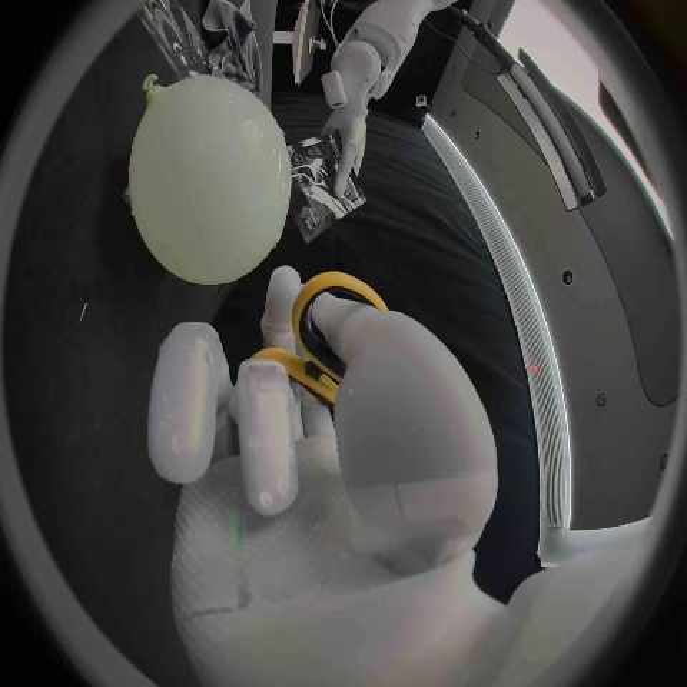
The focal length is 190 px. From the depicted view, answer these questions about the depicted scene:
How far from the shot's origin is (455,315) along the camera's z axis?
0.921 m

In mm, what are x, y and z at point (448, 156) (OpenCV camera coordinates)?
(1181, -1586, 1489)

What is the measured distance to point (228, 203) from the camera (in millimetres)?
113

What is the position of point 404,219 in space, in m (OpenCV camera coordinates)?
(0.395, -0.584, 1.020)

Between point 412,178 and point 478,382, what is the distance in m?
1.268

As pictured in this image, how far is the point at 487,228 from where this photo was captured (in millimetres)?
1224

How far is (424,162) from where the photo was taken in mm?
1427

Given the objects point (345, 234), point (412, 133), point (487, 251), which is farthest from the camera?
point (412, 133)

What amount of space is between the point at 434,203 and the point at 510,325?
0.904 m

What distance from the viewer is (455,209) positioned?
4.210 feet

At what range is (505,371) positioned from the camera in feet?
3.057

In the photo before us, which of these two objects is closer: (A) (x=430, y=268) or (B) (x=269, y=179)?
(B) (x=269, y=179)

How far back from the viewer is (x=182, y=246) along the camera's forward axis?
11.5 centimetres

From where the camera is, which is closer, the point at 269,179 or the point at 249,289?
the point at 269,179

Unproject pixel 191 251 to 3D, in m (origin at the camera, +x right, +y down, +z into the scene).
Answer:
(-0.117, -0.058, 0.121)

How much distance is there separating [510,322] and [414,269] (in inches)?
34.73

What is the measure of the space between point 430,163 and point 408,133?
0.543 m

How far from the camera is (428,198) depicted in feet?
3.937

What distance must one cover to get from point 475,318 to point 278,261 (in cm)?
108.8

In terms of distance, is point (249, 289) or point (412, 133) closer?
point (249, 289)

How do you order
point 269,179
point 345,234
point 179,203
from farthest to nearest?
point 345,234 > point 269,179 > point 179,203

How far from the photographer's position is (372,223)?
931 millimetres

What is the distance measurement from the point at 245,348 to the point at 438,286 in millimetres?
948
